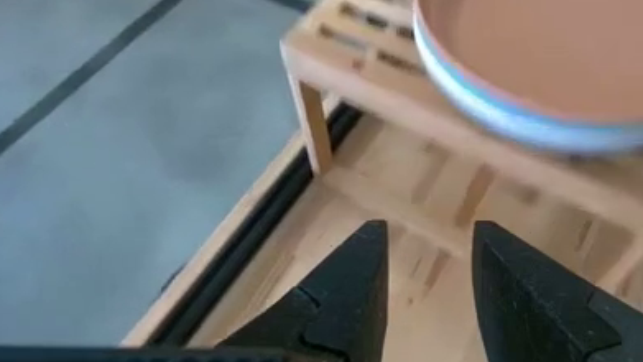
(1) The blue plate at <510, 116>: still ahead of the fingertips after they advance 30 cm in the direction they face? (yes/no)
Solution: no
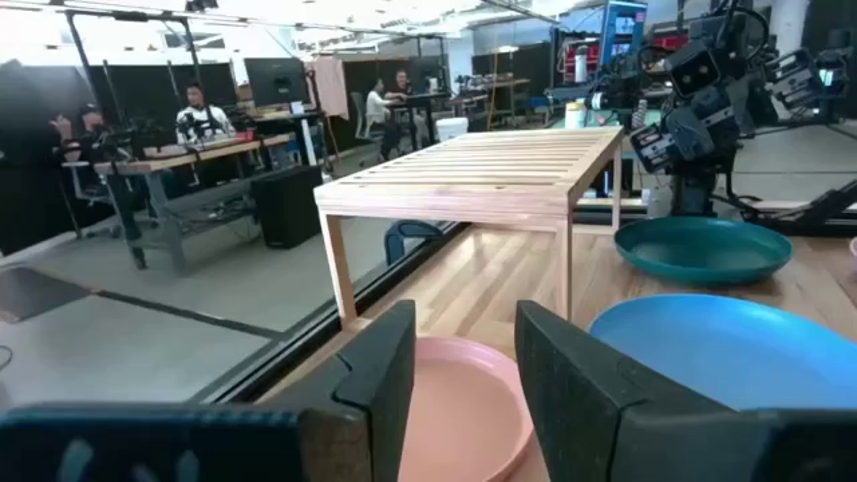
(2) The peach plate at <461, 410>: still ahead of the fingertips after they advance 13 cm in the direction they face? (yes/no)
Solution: yes
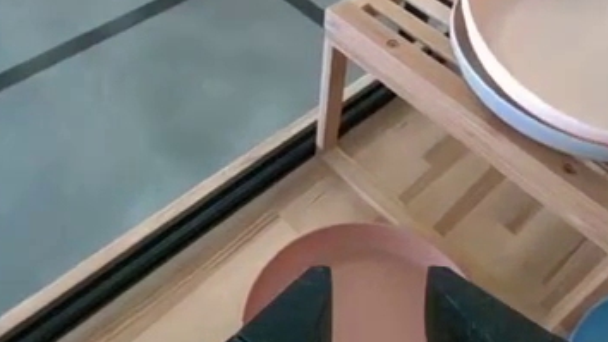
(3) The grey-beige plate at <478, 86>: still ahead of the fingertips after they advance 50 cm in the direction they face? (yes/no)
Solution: no
